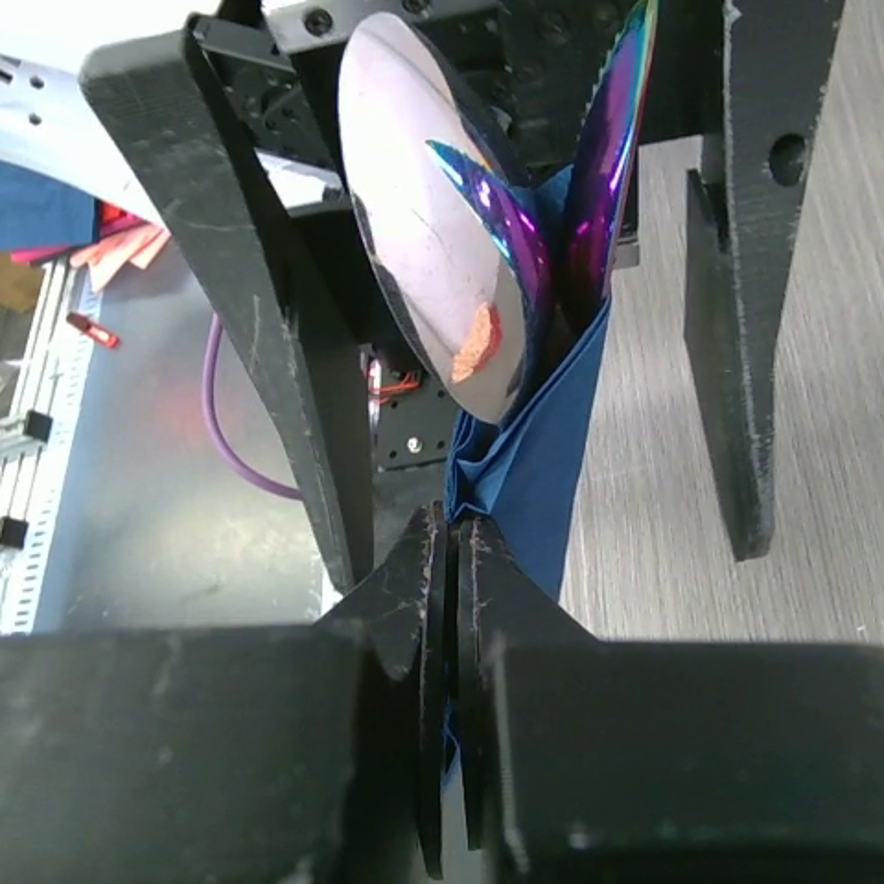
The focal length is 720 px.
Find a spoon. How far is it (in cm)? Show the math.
Position in the image: (457, 253)
Opposite edges: (366, 242), (513, 193)
Span in pixels = √((513 - 366)² + (242 - 193)²) = 155 px
Actual span ≈ 2.4 cm
Depth = focal length · actual span / span in pixels = 720 · 2.4 / 155 = 11.1 cm
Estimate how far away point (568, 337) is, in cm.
13.2
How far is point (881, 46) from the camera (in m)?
0.468
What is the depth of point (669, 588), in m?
0.415
